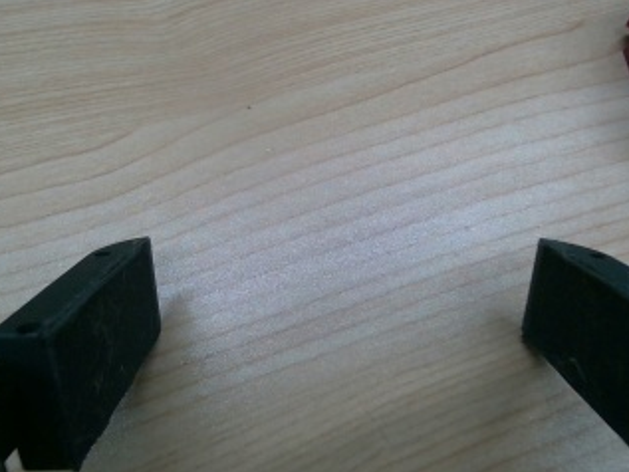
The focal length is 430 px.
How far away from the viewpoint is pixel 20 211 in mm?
112

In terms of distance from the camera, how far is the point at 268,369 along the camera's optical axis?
96 millimetres

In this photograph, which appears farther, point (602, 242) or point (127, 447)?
point (602, 242)

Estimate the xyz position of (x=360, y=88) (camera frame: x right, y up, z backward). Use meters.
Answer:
(0.014, 0.047, -0.136)

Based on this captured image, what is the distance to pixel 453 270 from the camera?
0.356ft

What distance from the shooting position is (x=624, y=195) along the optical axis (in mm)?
120

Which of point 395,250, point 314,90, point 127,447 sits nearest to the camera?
point 127,447

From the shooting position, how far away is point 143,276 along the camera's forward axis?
3.10 inches

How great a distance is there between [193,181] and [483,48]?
0.106 m

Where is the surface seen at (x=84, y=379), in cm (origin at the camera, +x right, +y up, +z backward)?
(-3.2, -2.0, -5.9)

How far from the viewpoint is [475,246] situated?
0.112 metres

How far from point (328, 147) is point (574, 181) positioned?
2.73 inches

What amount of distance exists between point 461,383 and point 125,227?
0.090 meters

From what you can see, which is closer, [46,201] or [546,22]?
[46,201]

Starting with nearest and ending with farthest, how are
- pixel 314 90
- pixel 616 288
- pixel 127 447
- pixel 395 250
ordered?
1. pixel 616 288
2. pixel 127 447
3. pixel 395 250
4. pixel 314 90

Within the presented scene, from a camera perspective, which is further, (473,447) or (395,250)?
(395,250)

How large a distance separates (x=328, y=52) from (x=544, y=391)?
0.116m

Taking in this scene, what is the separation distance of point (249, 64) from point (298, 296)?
0.081 m

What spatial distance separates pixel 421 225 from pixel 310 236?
2.9cm

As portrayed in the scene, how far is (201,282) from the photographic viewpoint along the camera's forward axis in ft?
0.344

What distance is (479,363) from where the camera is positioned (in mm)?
98

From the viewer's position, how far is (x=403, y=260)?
11.0 centimetres

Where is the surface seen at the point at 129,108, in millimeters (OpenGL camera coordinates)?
(-57, 39, -130)
